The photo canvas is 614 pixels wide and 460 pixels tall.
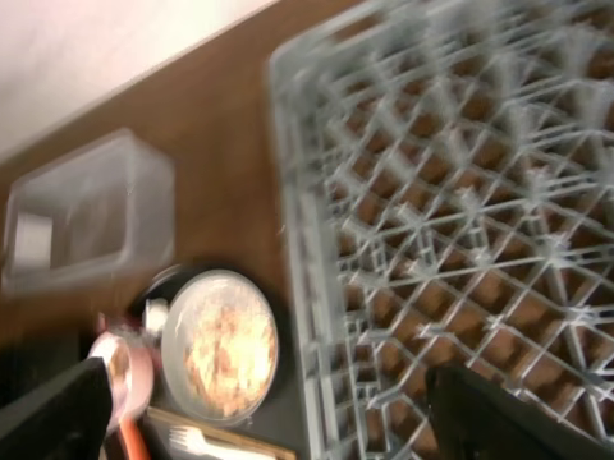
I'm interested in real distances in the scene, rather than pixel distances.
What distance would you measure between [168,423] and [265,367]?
18.4cm

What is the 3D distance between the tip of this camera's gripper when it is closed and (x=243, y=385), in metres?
0.439

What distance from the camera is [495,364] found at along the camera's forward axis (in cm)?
39.5

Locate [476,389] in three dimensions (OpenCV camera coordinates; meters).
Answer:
(0.031, 0.030, 0.080)

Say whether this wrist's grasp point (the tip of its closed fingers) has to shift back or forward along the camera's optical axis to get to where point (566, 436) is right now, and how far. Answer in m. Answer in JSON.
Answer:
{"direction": "back", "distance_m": 0.030}

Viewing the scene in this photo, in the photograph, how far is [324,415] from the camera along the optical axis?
376 mm

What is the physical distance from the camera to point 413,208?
44.9cm

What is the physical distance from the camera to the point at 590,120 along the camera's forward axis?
0.389m

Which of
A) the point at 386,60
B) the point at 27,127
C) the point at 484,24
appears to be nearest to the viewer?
the point at 484,24

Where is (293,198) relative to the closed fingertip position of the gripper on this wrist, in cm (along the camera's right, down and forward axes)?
(-0.6, -6.7, 32.9)

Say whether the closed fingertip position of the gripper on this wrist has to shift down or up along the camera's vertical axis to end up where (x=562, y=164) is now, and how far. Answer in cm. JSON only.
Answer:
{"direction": "up", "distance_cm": 9.4}

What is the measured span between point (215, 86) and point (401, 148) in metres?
0.328

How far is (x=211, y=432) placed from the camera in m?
0.518

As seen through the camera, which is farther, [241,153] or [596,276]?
[241,153]

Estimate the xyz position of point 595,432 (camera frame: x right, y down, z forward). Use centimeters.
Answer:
(23.1, 16.3, 35.2)

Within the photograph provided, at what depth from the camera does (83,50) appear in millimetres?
658

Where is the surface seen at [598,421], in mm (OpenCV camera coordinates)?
(231, 153, 351)

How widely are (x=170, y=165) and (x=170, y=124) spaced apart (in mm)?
74

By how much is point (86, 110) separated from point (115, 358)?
505 mm

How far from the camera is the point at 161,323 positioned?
1.860ft

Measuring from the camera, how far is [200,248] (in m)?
0.590

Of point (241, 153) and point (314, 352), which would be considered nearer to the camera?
point (314, 352)

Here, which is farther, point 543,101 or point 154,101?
point 154,101

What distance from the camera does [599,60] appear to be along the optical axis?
15.83 inches

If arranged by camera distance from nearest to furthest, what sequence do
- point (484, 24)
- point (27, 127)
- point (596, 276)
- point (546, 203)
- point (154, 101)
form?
1. point (596, 276)
2. point (546, 203)
3. point (484, 24)
4. point (154, 101)
5. point (27, 127)

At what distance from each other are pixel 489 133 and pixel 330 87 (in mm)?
188

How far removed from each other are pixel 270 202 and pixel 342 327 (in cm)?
19.4
